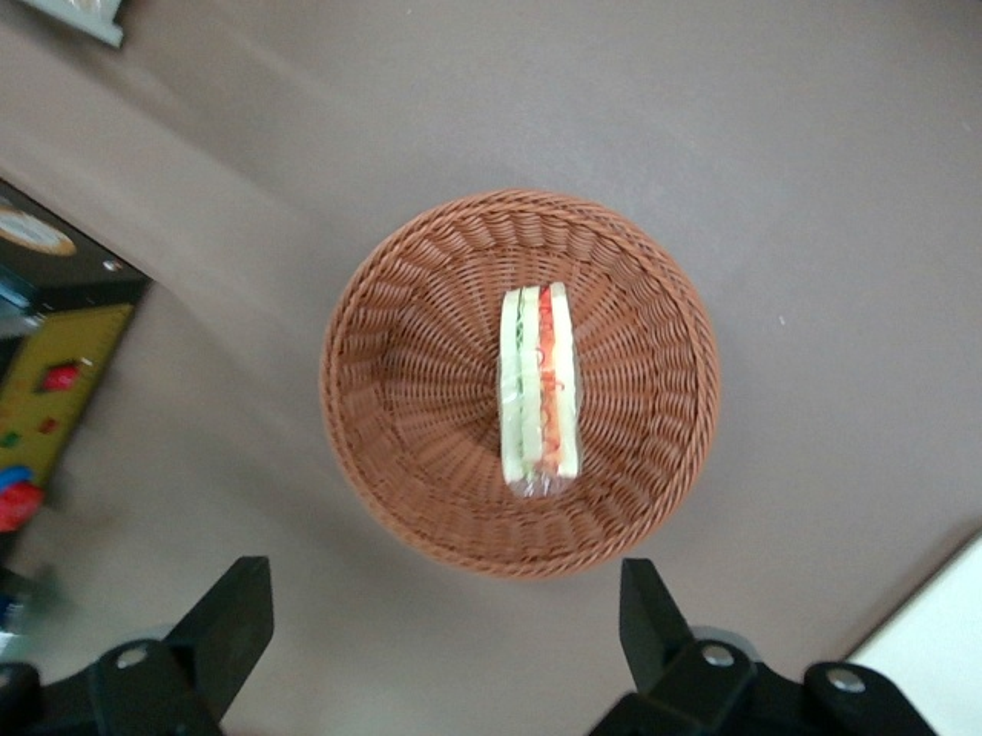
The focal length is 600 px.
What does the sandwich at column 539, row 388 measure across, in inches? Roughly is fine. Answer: It measures about 2 in.
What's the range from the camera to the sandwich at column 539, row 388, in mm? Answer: 392 mm.
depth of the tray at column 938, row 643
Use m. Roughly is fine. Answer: The camera is 0.51 m from the tray at column 938, row 643.
